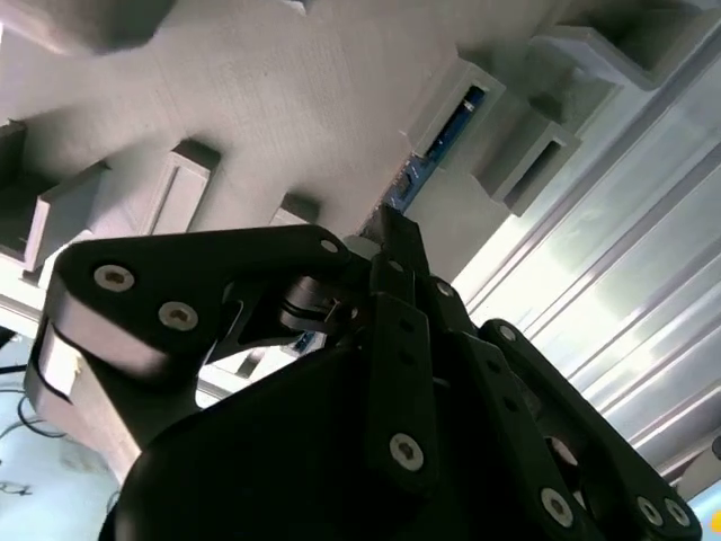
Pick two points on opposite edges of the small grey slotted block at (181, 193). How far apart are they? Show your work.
Physical span: about 1.8 cm
Edge pixels: (158, 183), (200, 202)
Span in pixels = sqrt((200 - 158)^2 + (202 - 183)^2) = 46 px
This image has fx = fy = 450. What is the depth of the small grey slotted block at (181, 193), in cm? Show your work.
Distance from the camera = focal length * physical span / span in pixels = 450 * 1.8 / 46 = 17.6 cm
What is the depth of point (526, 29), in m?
0.162
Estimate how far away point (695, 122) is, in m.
0.184
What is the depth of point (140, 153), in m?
0.185
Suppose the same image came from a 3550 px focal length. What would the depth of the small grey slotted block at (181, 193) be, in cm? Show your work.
Distance from the camera = focal length * physical span / span in pixels = 3550 * 1.8 / 46 = 138.9 cm
